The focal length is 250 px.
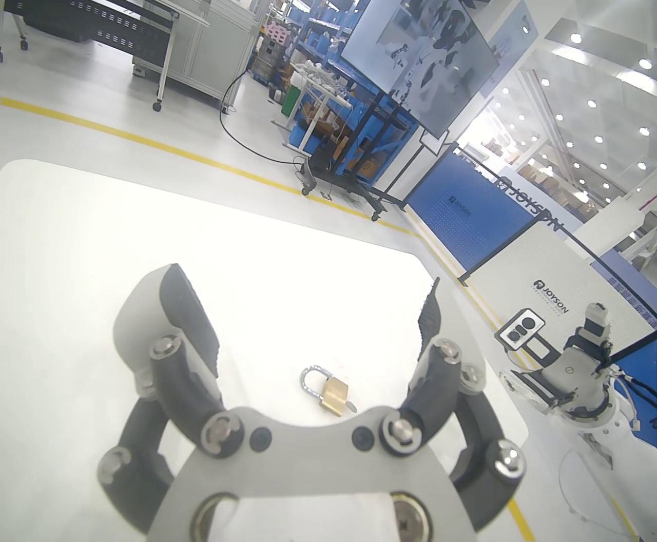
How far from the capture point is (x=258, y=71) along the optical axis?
4.51 metres

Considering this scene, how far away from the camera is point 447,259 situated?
3.27 metres

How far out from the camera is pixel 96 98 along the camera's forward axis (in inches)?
59.92

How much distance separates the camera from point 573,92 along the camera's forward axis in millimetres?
3538

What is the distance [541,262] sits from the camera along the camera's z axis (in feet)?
8.01

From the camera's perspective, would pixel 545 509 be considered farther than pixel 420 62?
No

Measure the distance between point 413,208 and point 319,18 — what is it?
12.079 feet

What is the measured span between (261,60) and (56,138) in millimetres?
4634

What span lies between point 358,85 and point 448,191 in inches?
70.99

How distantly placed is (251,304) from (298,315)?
0.08 m

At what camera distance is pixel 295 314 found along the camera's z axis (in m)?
0.40

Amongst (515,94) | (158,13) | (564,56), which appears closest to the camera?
(158,13)

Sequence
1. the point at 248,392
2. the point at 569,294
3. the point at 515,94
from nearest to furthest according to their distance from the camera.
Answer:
the point at 248,392 → the point at 569,294 → the point at 515,94

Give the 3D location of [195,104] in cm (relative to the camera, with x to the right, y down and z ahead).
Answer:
(-120.4, -162.2, 231.2)

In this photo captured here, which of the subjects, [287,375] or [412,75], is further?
[412,75]

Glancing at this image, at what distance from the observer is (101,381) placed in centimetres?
21.4

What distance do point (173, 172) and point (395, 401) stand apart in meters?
1.70

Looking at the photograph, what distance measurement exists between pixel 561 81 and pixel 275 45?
499.2 cm

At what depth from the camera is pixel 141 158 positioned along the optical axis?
4.575ft

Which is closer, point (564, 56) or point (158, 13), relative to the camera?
point (158, 13)

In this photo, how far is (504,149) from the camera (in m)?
4.97

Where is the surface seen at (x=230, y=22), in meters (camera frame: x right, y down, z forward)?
(-0.784, -2.195, 2.019)

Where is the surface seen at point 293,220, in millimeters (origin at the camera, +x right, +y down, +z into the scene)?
(-195, -378, 1873)
